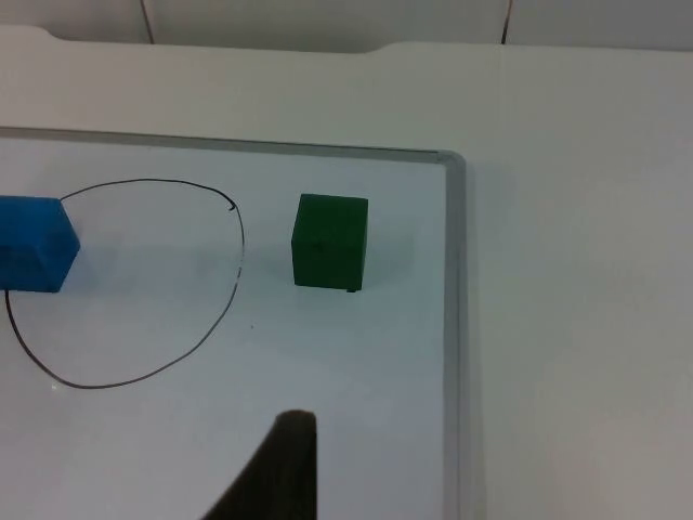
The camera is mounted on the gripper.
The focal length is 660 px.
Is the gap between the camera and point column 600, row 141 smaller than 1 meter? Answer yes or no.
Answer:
yes
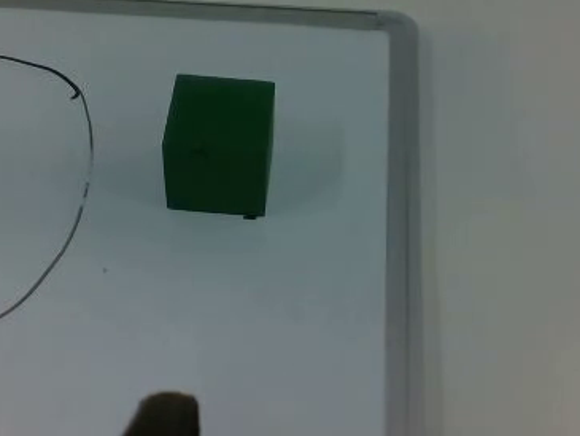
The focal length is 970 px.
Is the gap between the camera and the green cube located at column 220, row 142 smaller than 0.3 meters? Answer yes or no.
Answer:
no
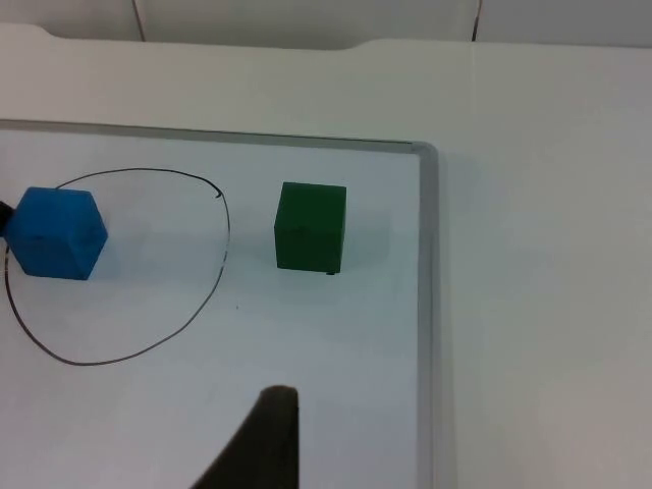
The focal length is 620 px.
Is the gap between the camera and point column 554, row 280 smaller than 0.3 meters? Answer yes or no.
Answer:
no
